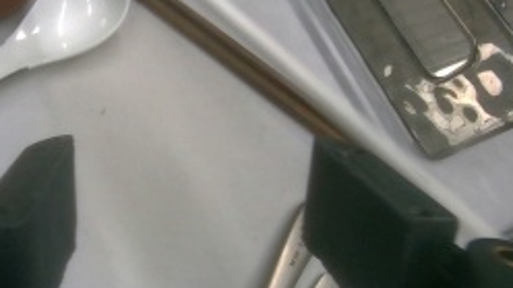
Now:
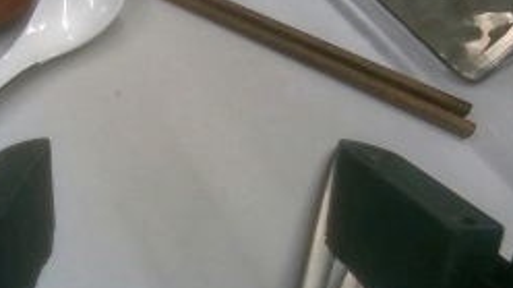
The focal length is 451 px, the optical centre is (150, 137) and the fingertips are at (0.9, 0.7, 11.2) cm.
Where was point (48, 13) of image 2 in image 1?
[45, 15]
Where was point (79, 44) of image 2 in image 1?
[72, 54]
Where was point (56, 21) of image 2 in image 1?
[52, 26]
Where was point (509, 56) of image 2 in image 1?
[470, 142]
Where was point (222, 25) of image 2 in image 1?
[215, 58]
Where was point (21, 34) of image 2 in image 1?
[14, 32]
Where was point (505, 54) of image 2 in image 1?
[467, 141]
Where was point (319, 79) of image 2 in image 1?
[298, 131]
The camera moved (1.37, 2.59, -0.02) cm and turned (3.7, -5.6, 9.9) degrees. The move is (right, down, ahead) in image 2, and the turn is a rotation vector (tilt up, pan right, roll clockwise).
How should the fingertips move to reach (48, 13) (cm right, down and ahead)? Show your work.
Same point in image 1: (45, 15)
Lens distortion: small
Without the rotation = (45, 15) rotated by (-3.7, 5.6, -9.9) degrees = (75, 63)
Parallax in y = 63 - 13 = 50 px
Pixels from centre = 63 - 137 = -74 px
Depth = (focal length * move down - pixels from centre * move ahead) / parallax = (451 * 2.59 - (-74) * (-0.02)) / 50 = (1168.09 - 1.48) / 50 = 1166.61 / 50 = 23.3 cm
Right of the camera = (x - centre x) * depth / focal length = (48 - 150) * 23.3 / 451 = -5.3 cm
Down from the camera = (y - centre y) * depth / focal length = (13 - 137) * 23.3 / 451 = -6.4 cm
Offset = (right, down, depth) - fingertips = (-5.3, -6.4, 23.3) - (0.9, 0.7, 11.2) = (-6.2, -7.1, 12.1) cm
If I closed now, would that point be between the fingertips? no
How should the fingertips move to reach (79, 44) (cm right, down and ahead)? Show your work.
Same point in image 1: (72, 54)
Lens distortion: small
Without the rotation = (72, 54) rotated by (-3.7, 5.6, -9.9) degrees = (107, 95)
Parallax in y = 95 - 44 = 51 px
Pixels from centre = 95 - 137 = -42 px
Depth = (focal length * move down - pixels from centre * move ahead) / parallax = (451 * 2.59 - (-42) * (-0.02)) / 51 = (1168.09 - 0.84) / 51 = 1167.25 / 51 = 22.9 cm
Right of the camera = (x - centre x) * depth / focal length = (79 - 150) * 22.9 / 451 = -3.6 cm
Down from the camera = (y - centre y) * depth / focal length = (44 - 137) * 22.9 / 451 = -4.7 cm
Offset = (right, down, depth) - fingertips = (-3.6, -4.7, 22.9) - (0.9, 0.7, 11.2) = (-4.5, -5.4, 11.7) cm
If I closed now, would that point be between the fingertips? no
